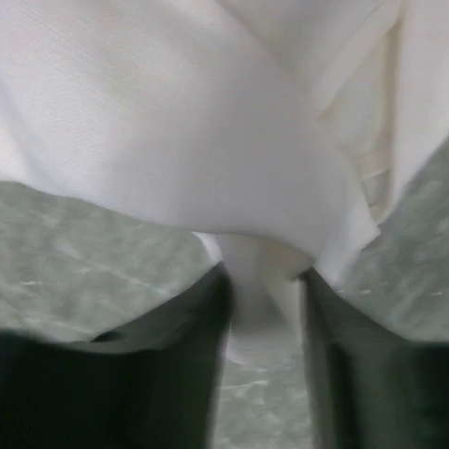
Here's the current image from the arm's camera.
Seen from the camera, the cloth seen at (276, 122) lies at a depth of 13 centimeters.
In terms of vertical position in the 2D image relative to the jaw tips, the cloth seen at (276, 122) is further up.
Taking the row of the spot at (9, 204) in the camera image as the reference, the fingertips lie below it.
